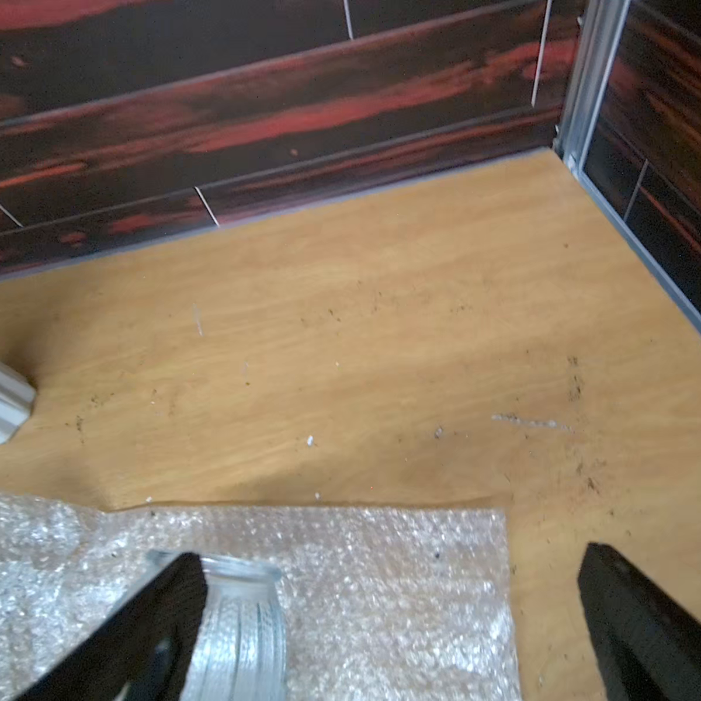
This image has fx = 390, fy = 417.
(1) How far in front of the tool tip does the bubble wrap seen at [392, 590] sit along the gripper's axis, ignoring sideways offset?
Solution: Approx. 10.9 centimeters
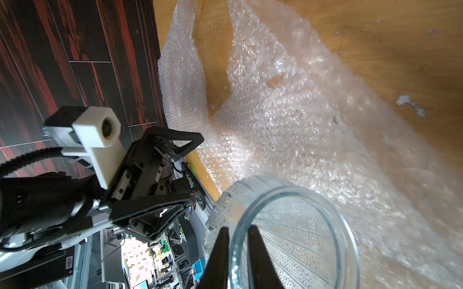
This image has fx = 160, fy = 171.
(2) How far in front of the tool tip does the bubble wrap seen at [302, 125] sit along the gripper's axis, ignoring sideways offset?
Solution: Approx. 8.7 centimeters
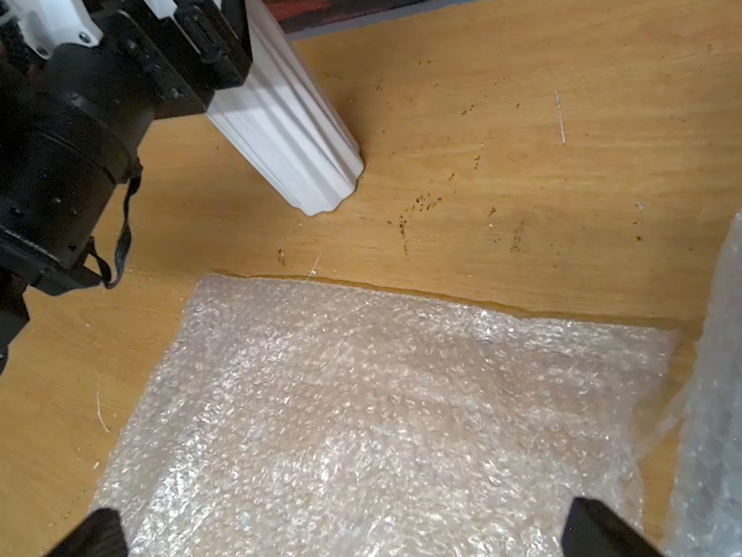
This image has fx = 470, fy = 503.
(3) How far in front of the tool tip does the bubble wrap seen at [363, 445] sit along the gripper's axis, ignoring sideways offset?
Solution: Approx. 17.1 centimeters
